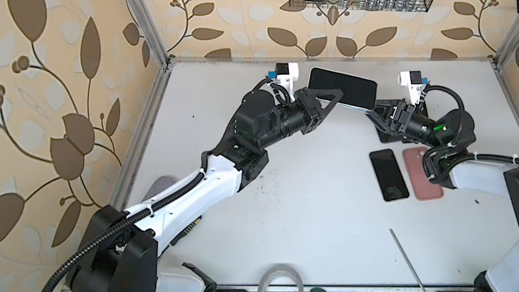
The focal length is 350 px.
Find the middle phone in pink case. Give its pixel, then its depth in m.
(392, 185), 0.933 m
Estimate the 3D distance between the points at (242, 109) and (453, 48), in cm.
90.6
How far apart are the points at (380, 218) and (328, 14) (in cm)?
62.3
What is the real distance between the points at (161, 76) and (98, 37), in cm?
34.4
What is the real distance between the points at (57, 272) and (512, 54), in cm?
130.9
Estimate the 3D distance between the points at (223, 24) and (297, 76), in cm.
53.4
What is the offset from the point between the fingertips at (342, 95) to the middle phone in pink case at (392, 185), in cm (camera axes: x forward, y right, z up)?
20.3, 14.9, -23.7
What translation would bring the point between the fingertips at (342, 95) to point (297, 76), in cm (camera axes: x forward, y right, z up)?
-1.1, -9.4, 3.9
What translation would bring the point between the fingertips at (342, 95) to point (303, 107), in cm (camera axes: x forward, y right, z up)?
-6.7, -8.0, -2.3
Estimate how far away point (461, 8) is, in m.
1.106
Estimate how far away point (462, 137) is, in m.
0.664
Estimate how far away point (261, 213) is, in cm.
89.8
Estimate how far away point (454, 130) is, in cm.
66.1
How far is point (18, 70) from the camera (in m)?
0.663
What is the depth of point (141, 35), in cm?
114.4
